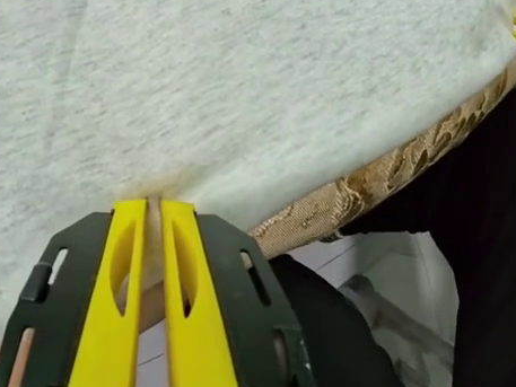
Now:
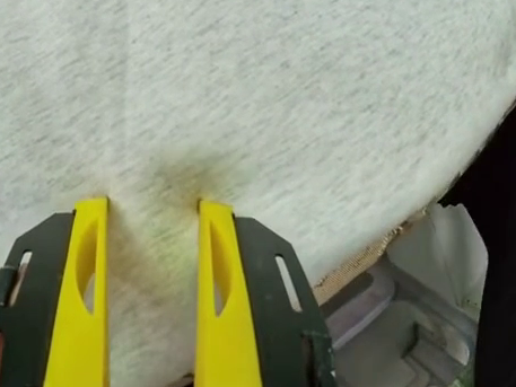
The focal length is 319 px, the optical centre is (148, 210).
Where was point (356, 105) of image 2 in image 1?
[295, 51]
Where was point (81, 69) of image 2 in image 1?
[44, 5]
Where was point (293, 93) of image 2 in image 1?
[229, 34]
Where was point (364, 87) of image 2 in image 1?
[305, 37]
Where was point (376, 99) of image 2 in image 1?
[318, 49]
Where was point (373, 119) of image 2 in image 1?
[313, 65]
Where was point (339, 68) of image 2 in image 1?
[279, 18]
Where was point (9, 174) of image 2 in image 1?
out of view
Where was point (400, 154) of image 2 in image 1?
[344, 102]
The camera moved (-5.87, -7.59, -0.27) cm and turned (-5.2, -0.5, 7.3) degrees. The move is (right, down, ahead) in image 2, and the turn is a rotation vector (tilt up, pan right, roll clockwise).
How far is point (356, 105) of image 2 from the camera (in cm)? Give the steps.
Match in image 1: (295, 51)
Lens distortion: too large to triangulate
Estimated depth ≈ 20.3 cm
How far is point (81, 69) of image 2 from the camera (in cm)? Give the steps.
Match in image 1: (44, 5)
Lens distortion: too large to triangulate
Estimated depth ≈ 21.1 cm
